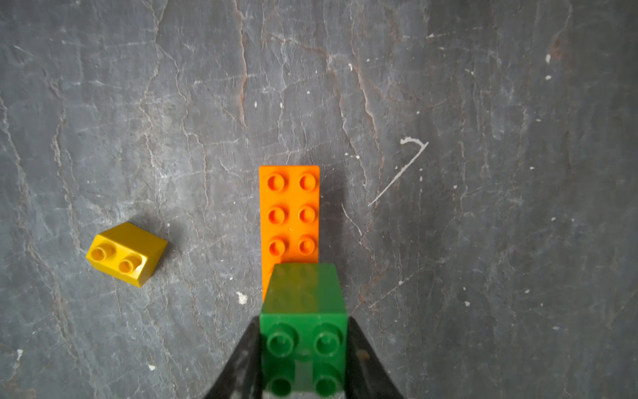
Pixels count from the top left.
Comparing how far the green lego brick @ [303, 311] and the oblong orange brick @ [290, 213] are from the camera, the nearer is the green lego brick.
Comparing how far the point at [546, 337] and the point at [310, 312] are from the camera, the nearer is the point at [310, 312].
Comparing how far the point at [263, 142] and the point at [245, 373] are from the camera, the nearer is the point at [245, 373].
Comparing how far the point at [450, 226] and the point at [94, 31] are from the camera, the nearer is the point at [94, 31].
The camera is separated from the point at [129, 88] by 14.9 cm.
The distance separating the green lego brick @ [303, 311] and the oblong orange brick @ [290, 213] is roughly 5.0 cm.
